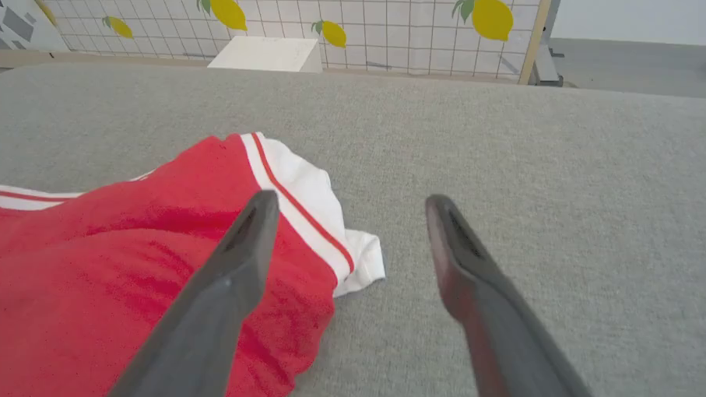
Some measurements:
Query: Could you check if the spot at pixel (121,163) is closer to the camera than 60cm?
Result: Yes
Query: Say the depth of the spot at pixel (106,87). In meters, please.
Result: Approximately 0.389m
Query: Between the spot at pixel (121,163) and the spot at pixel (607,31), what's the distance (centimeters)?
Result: Approximately 105.9cm
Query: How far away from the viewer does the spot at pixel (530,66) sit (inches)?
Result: Approximately 32.1in
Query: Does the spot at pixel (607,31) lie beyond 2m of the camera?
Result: No
